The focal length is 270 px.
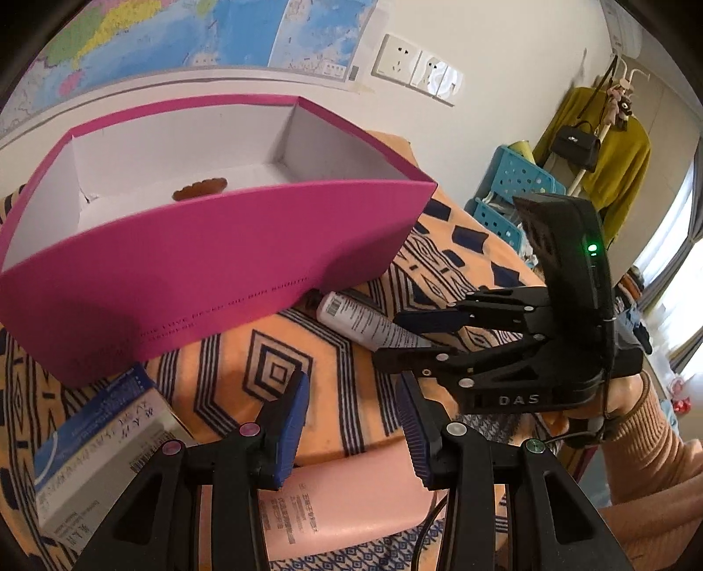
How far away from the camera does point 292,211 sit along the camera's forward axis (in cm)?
12.6

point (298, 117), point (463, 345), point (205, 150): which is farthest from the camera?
point (298, 117)

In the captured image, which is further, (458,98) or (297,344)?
(458,98)

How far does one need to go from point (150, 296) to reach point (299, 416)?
92 millimetres

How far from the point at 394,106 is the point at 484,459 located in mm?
536

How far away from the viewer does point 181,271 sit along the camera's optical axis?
109mm

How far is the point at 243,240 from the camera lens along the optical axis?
12.0cm

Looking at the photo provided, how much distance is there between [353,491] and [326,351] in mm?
98

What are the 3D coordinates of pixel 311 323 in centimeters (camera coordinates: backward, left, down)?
(-20.0, 3.1, 1.0)

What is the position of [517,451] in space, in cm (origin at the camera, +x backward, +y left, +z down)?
(-6.6, -5.3, 4.5)

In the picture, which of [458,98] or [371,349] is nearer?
[371,349]

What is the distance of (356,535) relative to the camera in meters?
0.097

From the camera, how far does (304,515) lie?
9.6 centimetres

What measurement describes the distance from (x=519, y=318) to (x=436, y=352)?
0.078m

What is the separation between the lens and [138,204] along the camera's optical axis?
8.22 inches

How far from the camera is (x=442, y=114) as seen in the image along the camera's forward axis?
0.461m

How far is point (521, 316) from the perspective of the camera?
17.0 centimetres
